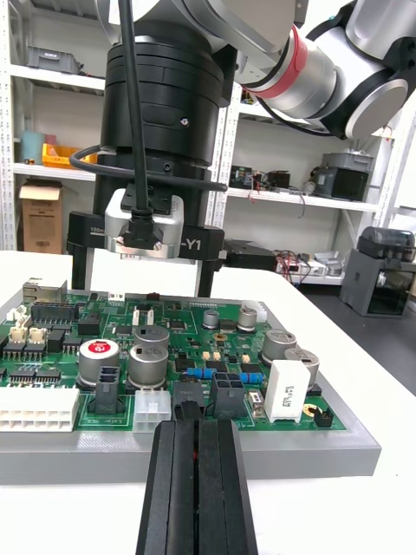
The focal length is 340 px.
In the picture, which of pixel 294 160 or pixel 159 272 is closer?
pixel 159 272

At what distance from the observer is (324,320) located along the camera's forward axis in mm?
667

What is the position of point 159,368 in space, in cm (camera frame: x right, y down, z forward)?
(-2.2, 4.5, 16.5)

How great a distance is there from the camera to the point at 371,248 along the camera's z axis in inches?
100.24

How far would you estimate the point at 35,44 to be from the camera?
2.169 metres

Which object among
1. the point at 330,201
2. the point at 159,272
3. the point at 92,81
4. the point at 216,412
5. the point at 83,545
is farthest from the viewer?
the point at 330,201

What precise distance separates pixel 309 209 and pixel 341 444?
117.86 inches

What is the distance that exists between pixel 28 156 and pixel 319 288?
2.434m

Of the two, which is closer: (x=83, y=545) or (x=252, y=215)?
(x=83, y=545)

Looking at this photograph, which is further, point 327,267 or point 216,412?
point 327,267

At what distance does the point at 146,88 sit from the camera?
231 mm

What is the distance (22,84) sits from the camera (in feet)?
6.992

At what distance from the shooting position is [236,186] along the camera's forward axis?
8.319ft

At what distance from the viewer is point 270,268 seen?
2.706 meters

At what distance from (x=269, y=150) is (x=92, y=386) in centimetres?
294.9

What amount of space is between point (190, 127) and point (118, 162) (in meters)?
0.058

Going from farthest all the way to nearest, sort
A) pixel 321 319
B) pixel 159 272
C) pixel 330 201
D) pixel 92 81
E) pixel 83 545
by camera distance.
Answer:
pixel 330 201 → pixel 92 81 → pixel 159 272 → pixel 321 319 → pixel 83 545

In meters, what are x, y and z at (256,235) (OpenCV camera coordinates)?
(0.445, -0.351, 2.930)

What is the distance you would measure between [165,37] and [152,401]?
0.766 ft

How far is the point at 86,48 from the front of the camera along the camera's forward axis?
2233mm

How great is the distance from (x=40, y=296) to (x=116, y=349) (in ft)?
0.361

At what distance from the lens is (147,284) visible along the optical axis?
72.8cm

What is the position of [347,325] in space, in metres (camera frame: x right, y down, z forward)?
(0.971, 0.336, 2.305)
